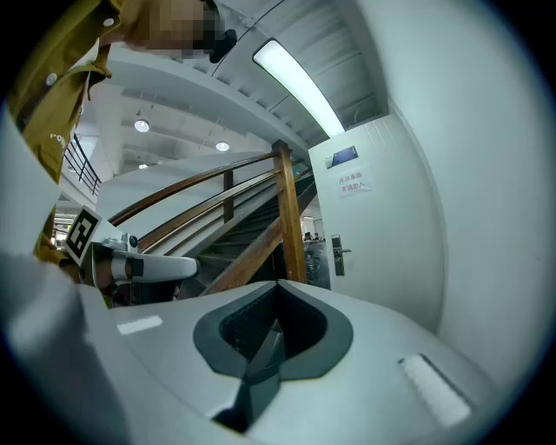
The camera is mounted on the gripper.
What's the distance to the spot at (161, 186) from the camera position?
159.9 cm
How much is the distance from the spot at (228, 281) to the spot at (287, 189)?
99.5 cm
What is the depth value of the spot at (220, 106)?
88.6 cm
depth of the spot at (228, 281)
88.1 cm
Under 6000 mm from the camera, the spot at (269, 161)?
yep
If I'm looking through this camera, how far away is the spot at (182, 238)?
176.7 cm
